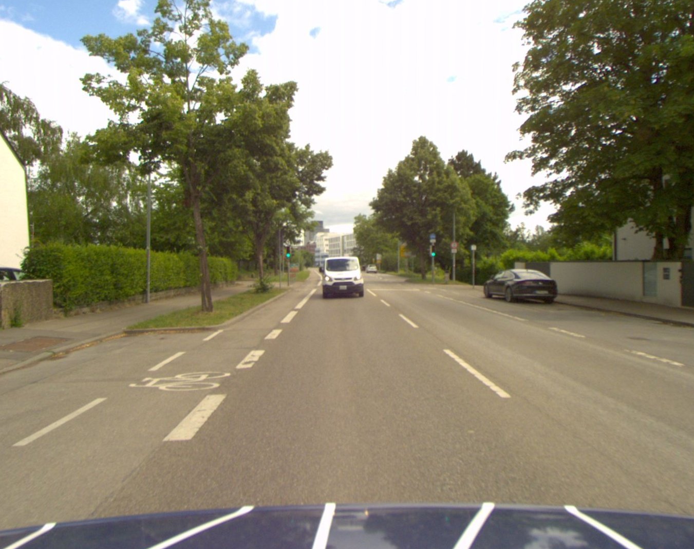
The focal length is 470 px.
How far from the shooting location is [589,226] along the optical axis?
18.6 metres

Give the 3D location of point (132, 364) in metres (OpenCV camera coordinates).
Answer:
(-3.93, 1.63, 8.39)

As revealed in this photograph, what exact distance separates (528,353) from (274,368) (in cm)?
464

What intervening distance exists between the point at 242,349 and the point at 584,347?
273 inches

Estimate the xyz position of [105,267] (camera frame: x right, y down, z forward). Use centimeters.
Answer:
(-816, -24, 1538)

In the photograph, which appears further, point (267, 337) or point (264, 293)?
point (264, 293)

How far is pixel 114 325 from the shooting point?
13.2m

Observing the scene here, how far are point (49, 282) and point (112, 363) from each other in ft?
18.6

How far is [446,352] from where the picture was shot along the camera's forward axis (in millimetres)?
8810

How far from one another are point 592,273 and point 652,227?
5145mm

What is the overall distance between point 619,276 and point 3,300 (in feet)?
69.6

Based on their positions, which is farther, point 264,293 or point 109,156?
point 264,293

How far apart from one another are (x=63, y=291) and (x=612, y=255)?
105ft

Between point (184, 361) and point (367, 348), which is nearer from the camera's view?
point (184, 361)

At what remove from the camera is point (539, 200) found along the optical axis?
19313mm

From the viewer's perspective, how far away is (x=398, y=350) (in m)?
9.13

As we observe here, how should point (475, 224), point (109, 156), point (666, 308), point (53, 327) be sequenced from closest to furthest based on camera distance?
point (53, 327) → point (109, 156) → point (666, 308) → point (475, 224)

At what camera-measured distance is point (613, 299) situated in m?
20.2

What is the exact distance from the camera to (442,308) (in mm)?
17530

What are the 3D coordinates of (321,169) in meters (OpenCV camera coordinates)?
(-1.59, -6.27, 27.81)

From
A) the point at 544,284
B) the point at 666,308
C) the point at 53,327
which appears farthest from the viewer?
the point at 544,284

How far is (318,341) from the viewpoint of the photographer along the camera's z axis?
10.3m

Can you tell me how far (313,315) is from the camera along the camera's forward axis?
15509 mm
